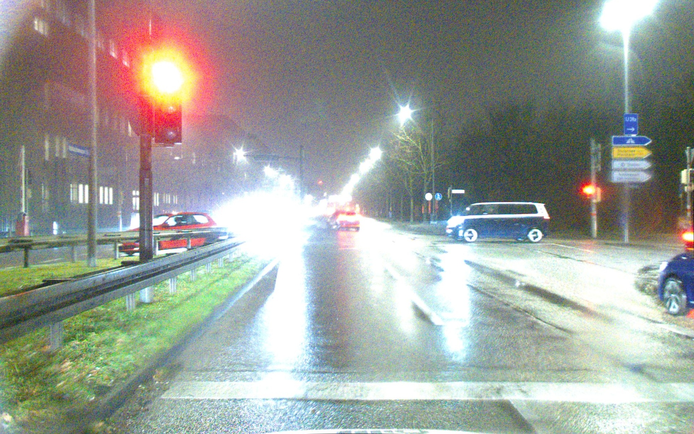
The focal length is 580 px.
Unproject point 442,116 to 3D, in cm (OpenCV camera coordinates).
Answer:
(859, -882, 5571)

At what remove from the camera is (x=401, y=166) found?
60588 millimetres

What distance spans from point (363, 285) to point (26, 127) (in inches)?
1666

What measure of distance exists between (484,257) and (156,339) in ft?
48.4

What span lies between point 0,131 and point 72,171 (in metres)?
11.5

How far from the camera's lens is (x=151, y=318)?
7616mm

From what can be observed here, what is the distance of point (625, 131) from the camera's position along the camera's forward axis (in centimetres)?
2600

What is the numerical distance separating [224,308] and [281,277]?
4.80 metres

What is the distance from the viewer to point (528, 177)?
210ft

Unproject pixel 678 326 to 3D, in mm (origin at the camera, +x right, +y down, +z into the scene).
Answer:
(4569, 1512, 8174)

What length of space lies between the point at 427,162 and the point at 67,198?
33.8m

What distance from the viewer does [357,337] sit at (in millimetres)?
7290

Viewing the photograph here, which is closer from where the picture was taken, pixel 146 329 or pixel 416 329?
pixel 146 329

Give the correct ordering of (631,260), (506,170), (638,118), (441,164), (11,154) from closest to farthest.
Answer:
1. (631,260)
2. (638,118)
3. (11,154)
4. (441,164)
5. (506,170)

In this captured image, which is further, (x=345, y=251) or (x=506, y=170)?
(x=506, y=170)

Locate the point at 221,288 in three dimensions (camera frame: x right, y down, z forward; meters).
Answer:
(-2.29, 1.23, 10.15)

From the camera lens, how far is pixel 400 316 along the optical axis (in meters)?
8.83

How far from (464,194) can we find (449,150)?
27.3 feet

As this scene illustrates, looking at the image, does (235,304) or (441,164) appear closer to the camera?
(235,304)

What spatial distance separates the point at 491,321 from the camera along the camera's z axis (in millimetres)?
8520

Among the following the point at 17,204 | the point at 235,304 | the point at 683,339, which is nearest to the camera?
the point at 683,339

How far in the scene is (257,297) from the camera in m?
10.6

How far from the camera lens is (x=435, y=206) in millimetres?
52927
